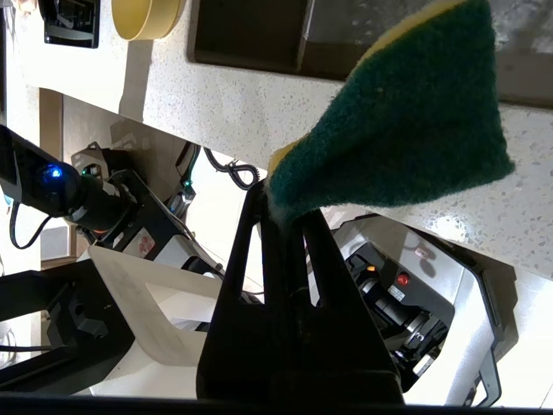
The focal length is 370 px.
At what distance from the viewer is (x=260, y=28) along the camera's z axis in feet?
1.850

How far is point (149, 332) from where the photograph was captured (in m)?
0.273

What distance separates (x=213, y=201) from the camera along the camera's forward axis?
74.07 inches

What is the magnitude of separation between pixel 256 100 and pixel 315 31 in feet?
0.875

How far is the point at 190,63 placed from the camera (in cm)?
47.8

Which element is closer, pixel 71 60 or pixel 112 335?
pixel 112 335

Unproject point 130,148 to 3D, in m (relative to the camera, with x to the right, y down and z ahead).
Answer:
(-0.957, -0.386, 2.343)

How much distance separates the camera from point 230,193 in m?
1.807

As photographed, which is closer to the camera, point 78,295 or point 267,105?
point 78,295

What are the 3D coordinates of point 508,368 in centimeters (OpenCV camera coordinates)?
(62.0, 43.2, 104.8)

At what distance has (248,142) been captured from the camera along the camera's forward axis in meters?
0.419

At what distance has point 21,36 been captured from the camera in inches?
38.65

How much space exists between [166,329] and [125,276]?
63 millimetres

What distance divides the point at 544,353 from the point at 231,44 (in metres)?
1.063

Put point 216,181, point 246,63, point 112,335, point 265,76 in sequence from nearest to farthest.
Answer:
point 112,335 < point 265,76 < point 246,63 < point 216,181

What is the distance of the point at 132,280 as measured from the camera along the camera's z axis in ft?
1.065

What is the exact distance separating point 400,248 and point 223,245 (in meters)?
1.062
